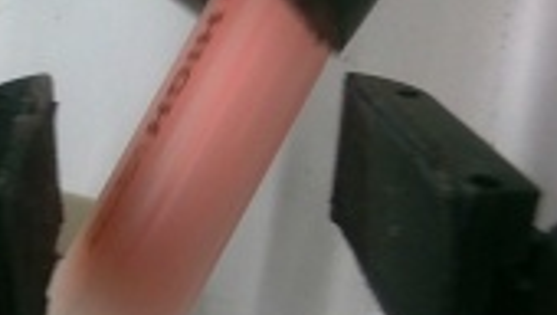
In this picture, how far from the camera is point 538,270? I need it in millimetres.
Its depth is about 82 mm.
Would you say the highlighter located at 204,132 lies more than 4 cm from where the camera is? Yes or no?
Yes
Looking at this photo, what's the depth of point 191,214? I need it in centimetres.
That's 9 cm.
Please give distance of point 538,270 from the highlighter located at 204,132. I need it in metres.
Somewhere around 0.04 m.
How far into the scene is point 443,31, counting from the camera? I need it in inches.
Roughly 6 in.
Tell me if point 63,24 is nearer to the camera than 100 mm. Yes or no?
No
